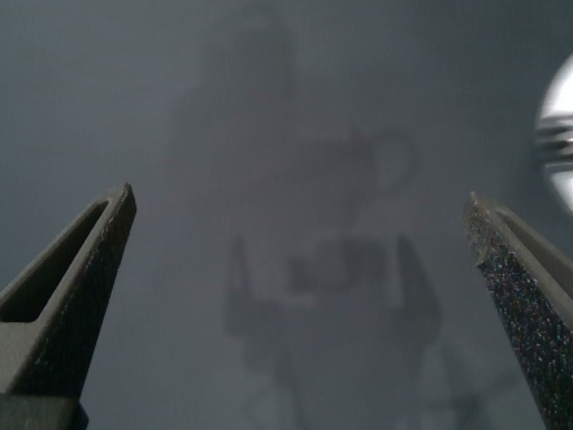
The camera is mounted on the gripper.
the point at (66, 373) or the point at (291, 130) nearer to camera The point at (66, 373) is in front.
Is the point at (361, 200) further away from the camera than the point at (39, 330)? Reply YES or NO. YES
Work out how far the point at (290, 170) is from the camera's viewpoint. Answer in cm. Depth: 27.0 cm.
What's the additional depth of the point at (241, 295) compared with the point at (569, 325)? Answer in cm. I'd say 18.8 cm.
